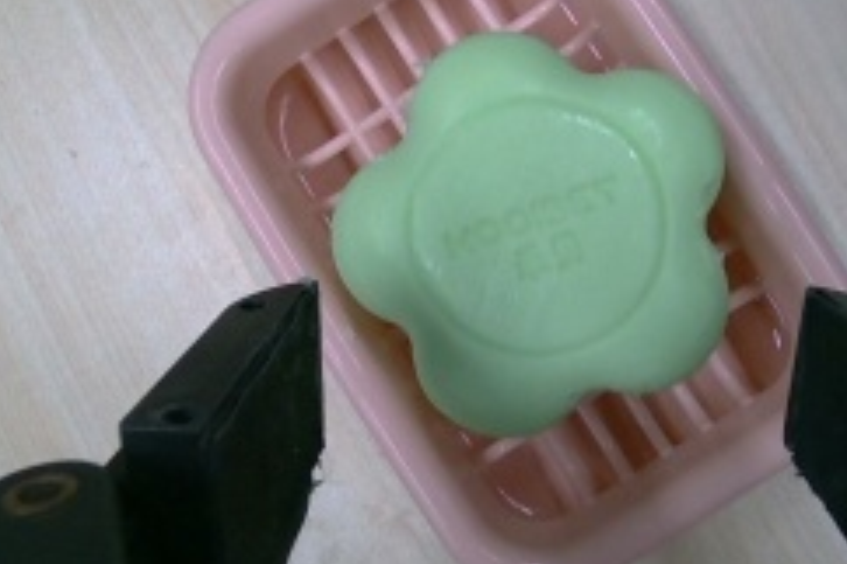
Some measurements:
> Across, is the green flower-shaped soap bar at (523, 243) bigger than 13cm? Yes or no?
no
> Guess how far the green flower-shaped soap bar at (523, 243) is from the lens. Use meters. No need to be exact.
It's about 0.11m away.
